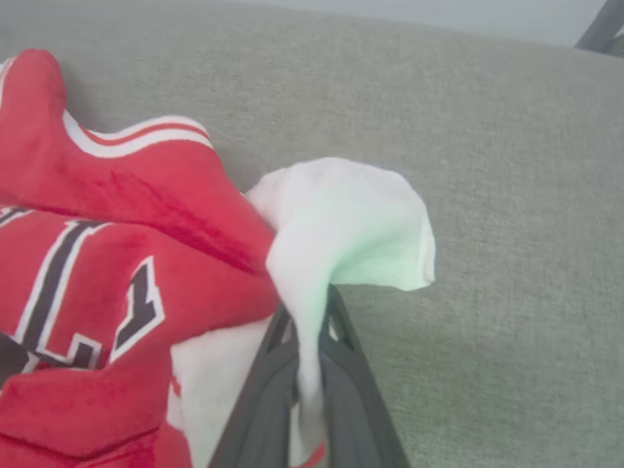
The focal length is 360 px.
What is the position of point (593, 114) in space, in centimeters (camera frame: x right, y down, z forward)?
(19.0, -8.1, 24.1)

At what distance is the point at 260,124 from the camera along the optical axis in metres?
0.228

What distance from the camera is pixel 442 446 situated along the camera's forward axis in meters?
0.160

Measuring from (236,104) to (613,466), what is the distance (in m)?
0.275

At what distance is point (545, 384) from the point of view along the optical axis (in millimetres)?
169

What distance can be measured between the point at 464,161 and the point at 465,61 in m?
0.092

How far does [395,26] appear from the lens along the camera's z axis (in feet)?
0.904

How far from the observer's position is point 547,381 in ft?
0.557

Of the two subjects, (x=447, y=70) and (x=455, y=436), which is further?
(x=447, y=70)

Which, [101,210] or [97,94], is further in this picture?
[97,94]

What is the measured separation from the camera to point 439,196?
0.207 meters

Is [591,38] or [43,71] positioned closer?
[43,71]

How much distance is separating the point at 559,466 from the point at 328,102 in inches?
8.94

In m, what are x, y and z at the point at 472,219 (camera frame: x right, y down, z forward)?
(0.089, -0.008, 0.201)

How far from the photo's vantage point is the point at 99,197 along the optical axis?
0.537ft

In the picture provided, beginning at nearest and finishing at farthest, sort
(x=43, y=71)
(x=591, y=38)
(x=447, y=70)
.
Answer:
(x=43, y=71)
(x=447, y=70)
(x=591, y=38)

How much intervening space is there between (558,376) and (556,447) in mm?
31

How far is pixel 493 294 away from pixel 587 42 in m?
0.420

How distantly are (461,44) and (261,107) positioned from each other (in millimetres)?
160

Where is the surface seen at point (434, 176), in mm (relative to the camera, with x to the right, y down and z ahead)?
(72, -33, 212)

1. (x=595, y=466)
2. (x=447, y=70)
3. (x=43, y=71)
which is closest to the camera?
(x=595, y=466)

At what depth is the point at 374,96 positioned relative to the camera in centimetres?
23.9

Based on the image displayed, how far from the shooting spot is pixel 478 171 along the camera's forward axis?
0.705 ft
